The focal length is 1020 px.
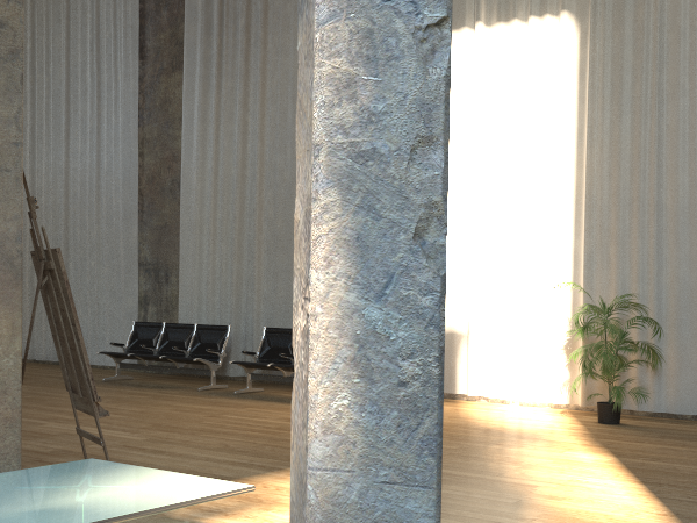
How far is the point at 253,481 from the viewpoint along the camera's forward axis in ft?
22.4

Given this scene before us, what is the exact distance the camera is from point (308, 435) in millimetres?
2375

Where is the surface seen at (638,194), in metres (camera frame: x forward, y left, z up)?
(11.13, -3.07, 0.70)

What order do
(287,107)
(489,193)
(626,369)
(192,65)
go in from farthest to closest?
1. (192,65)
2. (287,107)
3. (489,193)
4. (626,369)

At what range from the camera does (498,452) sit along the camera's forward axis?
27.5 ft

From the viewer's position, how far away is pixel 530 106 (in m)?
11.9

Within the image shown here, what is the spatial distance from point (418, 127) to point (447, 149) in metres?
0.09

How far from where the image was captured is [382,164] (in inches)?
94.7

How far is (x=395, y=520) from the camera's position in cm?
239

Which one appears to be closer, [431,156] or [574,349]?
[431,156]

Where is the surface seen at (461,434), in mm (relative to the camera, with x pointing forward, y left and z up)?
(9441, -1047, -1599)

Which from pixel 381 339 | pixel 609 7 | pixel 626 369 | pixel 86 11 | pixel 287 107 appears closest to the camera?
pixel 381 339

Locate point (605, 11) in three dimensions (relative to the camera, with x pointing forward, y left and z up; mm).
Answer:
(11461, -2770, 2692)

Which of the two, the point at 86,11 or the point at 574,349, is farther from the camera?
the point at 86,11

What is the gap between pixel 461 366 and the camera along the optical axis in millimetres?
12291

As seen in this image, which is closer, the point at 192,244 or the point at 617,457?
the point at 617,457

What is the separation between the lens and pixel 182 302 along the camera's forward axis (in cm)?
1483

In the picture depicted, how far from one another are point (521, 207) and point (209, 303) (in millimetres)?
4826

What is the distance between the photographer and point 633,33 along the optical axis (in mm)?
11299

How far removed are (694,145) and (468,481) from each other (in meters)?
5.41

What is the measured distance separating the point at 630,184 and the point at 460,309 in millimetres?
2428

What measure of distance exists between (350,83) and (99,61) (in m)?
14.4

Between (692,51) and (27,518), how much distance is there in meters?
9.44
